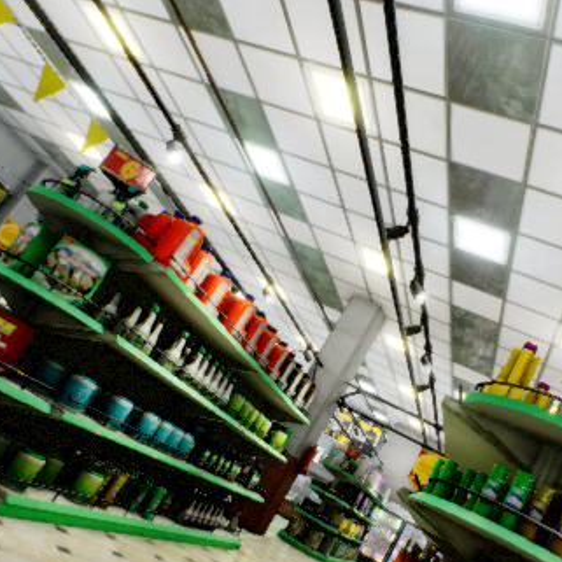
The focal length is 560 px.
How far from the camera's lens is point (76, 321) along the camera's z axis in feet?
12.9

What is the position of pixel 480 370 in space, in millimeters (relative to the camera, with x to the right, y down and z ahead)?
(4172, 1869, 11061)

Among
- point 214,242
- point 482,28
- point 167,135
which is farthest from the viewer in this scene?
point 214,242

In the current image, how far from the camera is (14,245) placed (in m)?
4.24

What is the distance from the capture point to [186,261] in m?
4.37

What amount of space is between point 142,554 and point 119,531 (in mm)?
369

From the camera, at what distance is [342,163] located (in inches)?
304

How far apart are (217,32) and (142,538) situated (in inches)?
218

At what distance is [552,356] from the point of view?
8.77 metres

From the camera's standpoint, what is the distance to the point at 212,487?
720cm

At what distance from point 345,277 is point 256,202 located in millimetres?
2200

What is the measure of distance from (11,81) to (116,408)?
9834 mm

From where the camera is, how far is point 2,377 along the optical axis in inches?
149

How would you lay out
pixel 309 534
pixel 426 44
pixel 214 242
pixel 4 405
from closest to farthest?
pixel 4 405 < pixel 426 44 < pixel 309 534 < pixel 214 242

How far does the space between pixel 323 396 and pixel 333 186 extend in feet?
13.8

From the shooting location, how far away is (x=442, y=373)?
12569mm

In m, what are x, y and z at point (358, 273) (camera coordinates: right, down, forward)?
(1.49, -0.08, 10.49)

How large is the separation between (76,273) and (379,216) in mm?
2052

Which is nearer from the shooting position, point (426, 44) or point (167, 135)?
point (426, 44)

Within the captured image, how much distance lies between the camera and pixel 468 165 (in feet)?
20.5

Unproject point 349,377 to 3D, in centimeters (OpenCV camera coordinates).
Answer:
(141, 197, 1103)

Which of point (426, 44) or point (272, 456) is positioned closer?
point (426, 44)

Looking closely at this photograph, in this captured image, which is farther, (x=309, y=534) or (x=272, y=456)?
(x=309, y=534)
